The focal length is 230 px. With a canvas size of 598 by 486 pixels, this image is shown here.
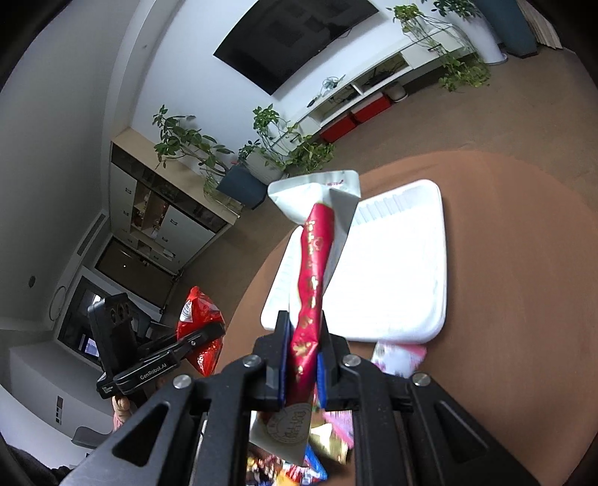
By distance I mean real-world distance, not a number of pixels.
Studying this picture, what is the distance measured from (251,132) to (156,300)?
3.820 meters

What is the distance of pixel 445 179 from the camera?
0.825 ft

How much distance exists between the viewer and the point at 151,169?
2.183 meters

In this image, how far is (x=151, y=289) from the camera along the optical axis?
399.7 centimetres

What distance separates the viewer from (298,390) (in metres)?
0.081

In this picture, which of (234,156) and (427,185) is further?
(234,156)

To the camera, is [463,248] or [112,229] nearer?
[463,248]

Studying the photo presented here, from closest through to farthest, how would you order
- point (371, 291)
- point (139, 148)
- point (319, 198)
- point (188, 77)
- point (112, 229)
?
point (319, 198) → point (371, 291) → point (188, 77) → point (139, 148) → point (112, 229)

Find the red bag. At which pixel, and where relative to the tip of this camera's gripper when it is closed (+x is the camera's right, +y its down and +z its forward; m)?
(199,318), offset (-0.118, 0.031, 0.117)

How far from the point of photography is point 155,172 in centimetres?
222.2

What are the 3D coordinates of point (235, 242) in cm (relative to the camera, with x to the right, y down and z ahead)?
(-69.7, -19.2, 242.9)

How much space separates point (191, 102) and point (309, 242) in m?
2.475

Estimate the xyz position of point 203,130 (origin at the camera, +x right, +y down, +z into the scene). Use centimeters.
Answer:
(-99.8, -134.8, 195.4)

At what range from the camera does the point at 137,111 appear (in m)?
1.757

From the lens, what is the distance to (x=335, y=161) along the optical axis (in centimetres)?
160.3

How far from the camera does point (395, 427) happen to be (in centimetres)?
4.5

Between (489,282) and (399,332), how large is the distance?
0.101m

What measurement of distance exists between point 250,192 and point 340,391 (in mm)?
2385
